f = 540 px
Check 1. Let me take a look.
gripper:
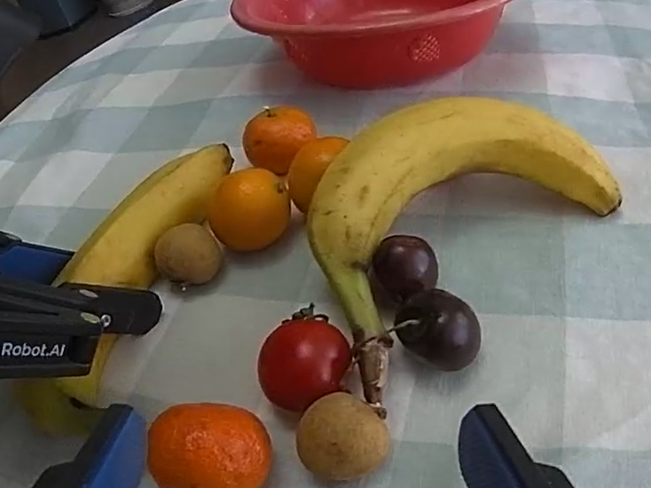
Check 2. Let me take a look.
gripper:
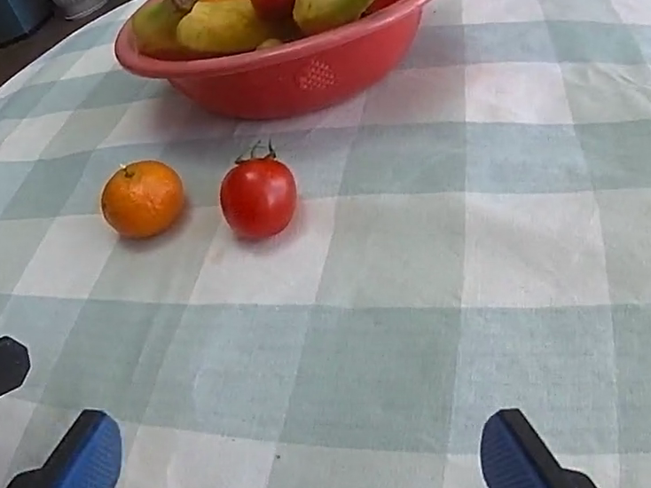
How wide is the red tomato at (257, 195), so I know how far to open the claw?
Approx. 32 millimetres.

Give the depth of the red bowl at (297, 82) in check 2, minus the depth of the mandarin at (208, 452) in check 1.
91 millimetres.

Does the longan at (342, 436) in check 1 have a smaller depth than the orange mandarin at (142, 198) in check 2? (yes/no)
Yes.

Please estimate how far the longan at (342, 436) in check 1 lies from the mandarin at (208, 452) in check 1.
Approx. 39 millimetres.

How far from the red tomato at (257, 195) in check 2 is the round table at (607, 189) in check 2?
Approx. 143 millimetres.

